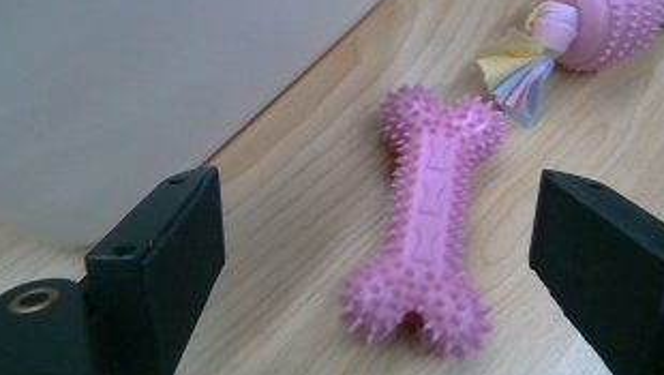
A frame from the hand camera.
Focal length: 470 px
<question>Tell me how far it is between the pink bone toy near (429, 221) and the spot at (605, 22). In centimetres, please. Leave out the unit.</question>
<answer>12.7</answer>
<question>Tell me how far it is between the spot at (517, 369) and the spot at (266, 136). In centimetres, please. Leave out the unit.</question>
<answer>15.4</answer>
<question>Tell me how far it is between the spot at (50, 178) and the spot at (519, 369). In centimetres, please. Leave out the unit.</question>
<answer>18.7</answer>
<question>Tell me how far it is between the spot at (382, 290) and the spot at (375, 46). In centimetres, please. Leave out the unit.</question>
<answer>14.6</answer>
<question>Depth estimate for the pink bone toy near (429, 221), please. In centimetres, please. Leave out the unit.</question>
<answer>18.5</answer>
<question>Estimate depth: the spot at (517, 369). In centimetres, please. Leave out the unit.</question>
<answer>18.9</answer>
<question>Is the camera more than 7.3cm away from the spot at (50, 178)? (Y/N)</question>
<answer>Y</answer>
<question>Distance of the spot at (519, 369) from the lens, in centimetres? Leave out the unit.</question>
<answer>18.9</answer>
